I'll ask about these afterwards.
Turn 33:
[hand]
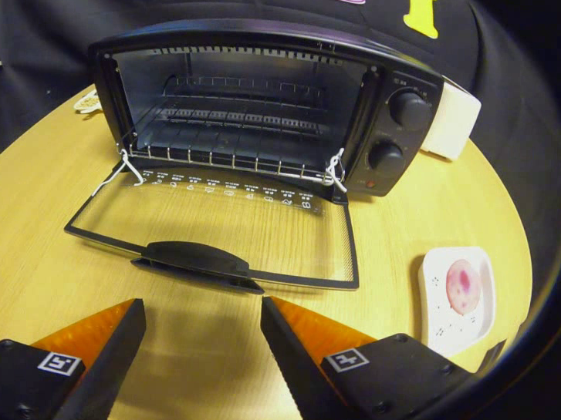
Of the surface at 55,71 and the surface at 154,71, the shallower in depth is the surface at 154,71.
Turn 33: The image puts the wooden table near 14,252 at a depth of 16.7 cm.
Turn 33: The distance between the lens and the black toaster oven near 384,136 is 22.3 cm.
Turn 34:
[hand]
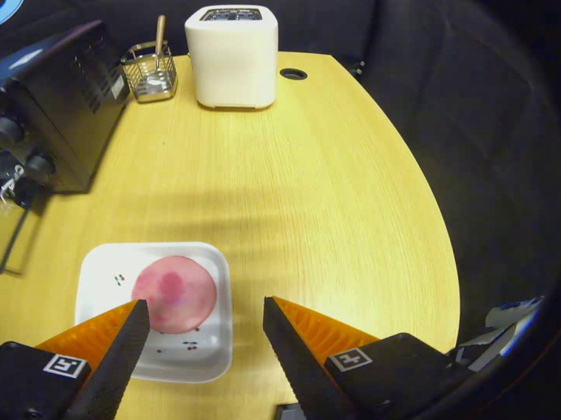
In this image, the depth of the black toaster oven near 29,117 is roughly 12.8 cm.
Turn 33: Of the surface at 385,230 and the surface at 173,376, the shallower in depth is the surface at 173,376.
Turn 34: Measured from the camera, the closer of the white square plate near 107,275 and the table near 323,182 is the white square plate.
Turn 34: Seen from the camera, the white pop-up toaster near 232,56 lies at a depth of 26.5 cm.
